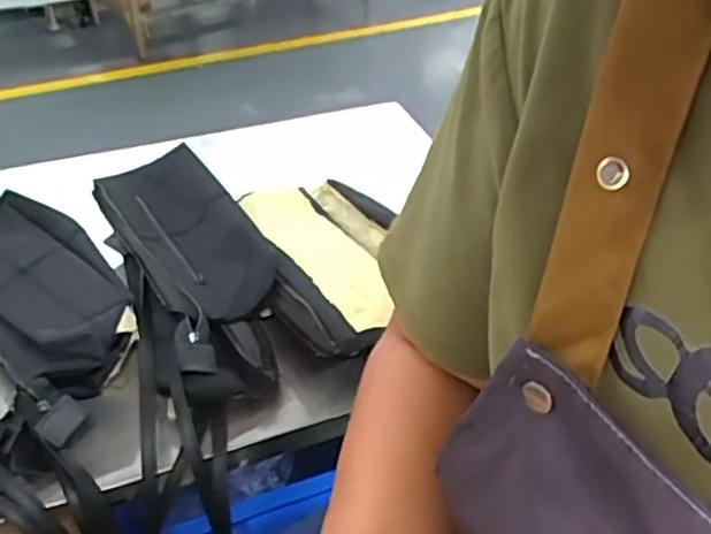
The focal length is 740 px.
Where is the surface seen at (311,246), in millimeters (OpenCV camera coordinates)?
(-45, -21, 749)

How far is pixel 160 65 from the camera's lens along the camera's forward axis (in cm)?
248.4

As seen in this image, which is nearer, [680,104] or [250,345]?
[680,104]

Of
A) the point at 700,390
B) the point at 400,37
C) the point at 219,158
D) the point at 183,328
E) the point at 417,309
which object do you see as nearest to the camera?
the point at 700,390

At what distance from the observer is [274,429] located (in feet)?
2.078

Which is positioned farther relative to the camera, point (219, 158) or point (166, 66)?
point (166, 66)

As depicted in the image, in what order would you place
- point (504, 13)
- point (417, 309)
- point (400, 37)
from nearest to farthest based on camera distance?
point (504, 13) < point (417, 309) < point (400, 37)

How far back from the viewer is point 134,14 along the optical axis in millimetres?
2470

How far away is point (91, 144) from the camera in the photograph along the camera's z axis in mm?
2576

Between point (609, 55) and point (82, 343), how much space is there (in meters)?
0.515

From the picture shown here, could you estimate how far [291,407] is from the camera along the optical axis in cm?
64.9

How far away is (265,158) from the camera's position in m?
0.982

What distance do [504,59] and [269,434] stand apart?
1.429 feet

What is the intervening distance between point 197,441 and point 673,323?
476mm

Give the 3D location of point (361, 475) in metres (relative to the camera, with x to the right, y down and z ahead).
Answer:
(0.003, 0.100, 0.352)

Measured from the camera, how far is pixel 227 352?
67.9 centimetres

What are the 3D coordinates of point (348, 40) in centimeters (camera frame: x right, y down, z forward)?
(-2.7, -82.7, 269.3)

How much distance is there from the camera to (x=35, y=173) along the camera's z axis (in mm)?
896

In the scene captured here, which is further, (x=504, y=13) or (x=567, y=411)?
(x=504, y=13)

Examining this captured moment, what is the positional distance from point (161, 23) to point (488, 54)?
244.6 centimetres

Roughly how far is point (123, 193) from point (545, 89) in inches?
24.20

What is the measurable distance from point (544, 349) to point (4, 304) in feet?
1.834

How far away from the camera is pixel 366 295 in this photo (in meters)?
0.699
